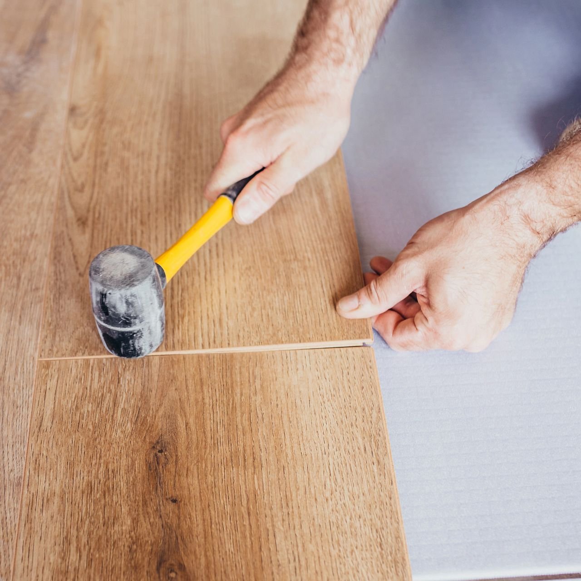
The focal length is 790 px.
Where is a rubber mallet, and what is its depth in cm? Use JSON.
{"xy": [146, 283], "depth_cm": 51.6}
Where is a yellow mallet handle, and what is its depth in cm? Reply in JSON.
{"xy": [201, 230], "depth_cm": 58.6}
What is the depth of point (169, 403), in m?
0.565
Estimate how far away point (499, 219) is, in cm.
61.3
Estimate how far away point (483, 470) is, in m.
0.578
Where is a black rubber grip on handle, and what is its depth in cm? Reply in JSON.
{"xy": [238, 187], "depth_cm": 61.9}
